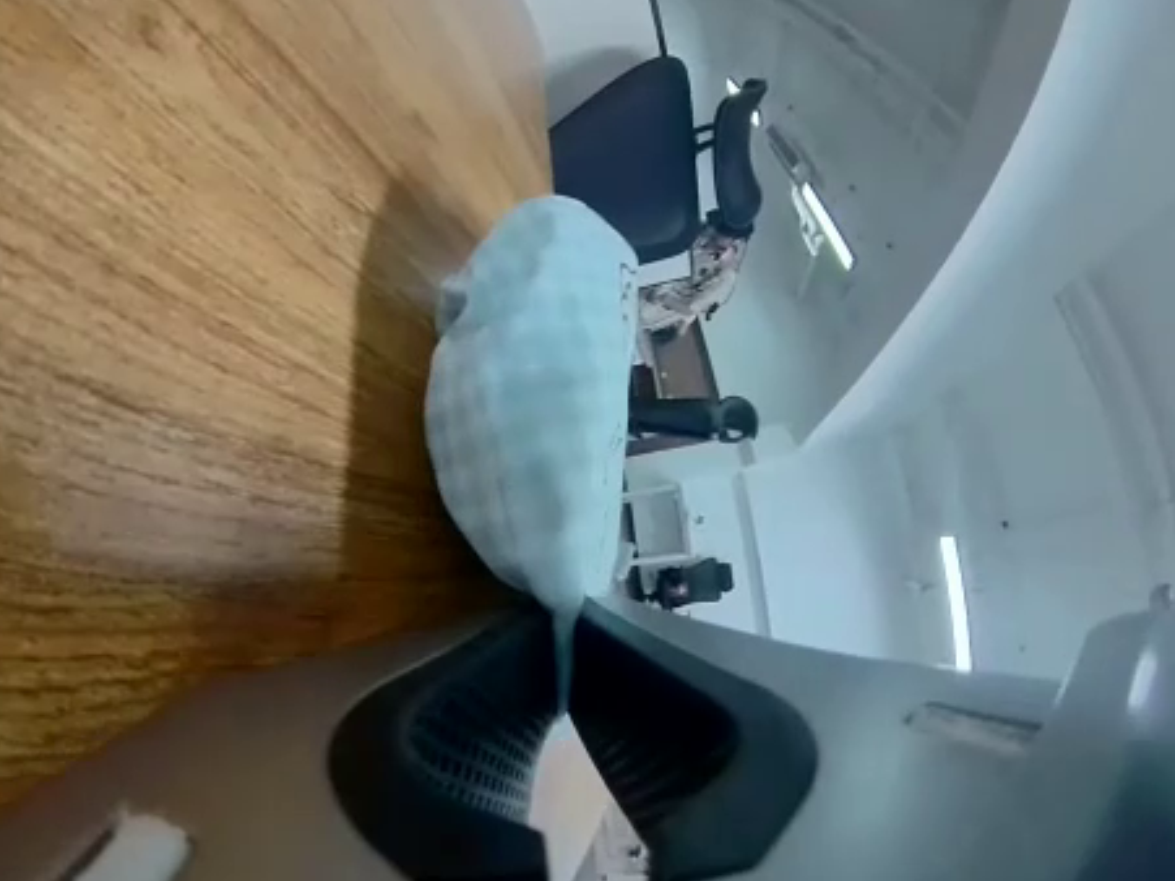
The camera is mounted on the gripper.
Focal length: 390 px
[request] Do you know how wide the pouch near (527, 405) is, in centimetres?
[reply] 6.0 cm
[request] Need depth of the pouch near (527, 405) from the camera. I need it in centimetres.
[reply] 10.8 cm
